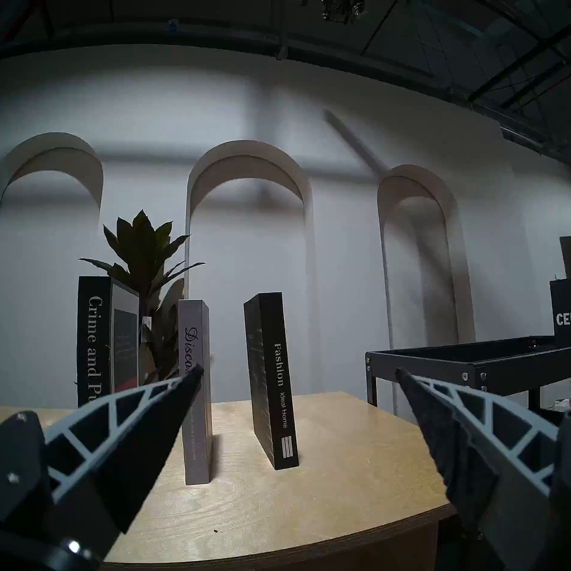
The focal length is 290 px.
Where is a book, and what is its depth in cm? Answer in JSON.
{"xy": [192, 310], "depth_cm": 37.4}
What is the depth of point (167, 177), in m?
1.668
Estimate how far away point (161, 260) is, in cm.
143.1
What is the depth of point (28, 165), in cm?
157.4
